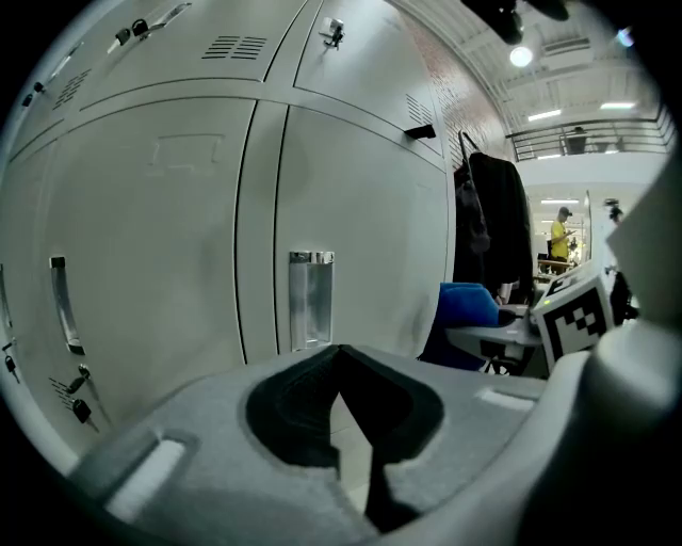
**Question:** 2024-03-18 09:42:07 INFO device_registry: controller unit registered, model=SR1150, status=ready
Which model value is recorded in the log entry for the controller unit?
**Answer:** The recorded model is SR1150.

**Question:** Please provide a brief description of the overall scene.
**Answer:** The wide-angle view shows pale grey metal cabinets with handles and keys in their locks, with part of the gripper in the foreground. To the right, dark garments hang beside the cabinets near a blue object and a device bearing a black-and-white marker. In the background, a person in a yellow top stands in a bright indoor space with a railing above.

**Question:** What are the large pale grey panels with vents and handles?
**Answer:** They are the doors of metal storage cabinets or lockers.

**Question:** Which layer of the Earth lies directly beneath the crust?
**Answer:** The mantle

**Question:** how far is the spot located at (469, 310) from the surface at (207, 347) in real life
Tell me briefly.
**Answer:** approx 11.3 in

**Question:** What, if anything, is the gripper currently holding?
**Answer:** Nothing

